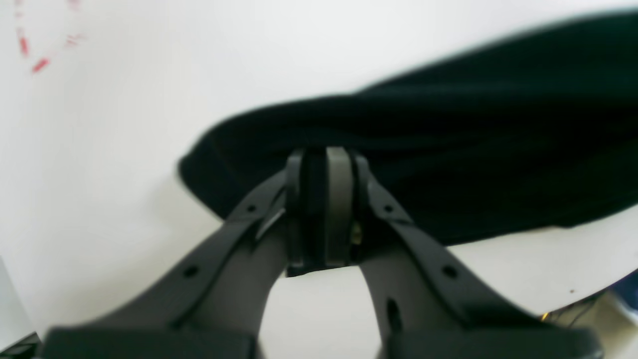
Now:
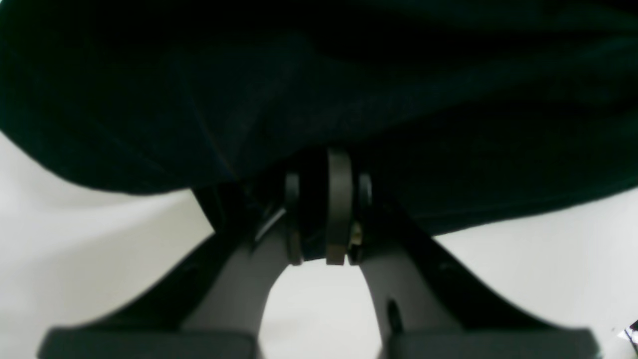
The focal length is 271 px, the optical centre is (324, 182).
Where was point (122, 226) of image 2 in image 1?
[207, 220]
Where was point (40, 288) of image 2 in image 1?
[159, 264]
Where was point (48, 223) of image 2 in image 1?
[167, 222]
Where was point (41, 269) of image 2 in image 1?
[161, 251]
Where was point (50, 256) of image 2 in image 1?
[166, 242]
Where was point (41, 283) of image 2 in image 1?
[160, 260]
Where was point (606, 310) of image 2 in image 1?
[536, 264]
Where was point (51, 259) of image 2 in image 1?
[167, 244]
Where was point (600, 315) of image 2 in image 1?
[532, 268]
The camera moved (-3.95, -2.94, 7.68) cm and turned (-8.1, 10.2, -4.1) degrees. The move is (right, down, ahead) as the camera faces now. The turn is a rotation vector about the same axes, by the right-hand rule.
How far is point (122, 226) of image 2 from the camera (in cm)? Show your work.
Same point in image 1: (207, 220)
Lens distortion: small
Without the rotation = (207, 220) rotated by (8.1, -10.2, 4.1) degrees = (144, 172)
Shift in y = 172 - 226 = -54 px
Pixels from centre = 172 - 182 = -10 px
Depth = (focal length * move down - pixels from centre * move ahead) / shift = (271 * (-2.94) - (-10) * 7.68) / (-54) = (-796.74 - (-76.8)) / (-54) = -719.94 / (-54) = 13.3 cm
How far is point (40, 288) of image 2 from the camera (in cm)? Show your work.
Same point in image 1: (159, 264)
Lens distortion: too large to triangulate
Estimated depth ≈ 14.5 cm
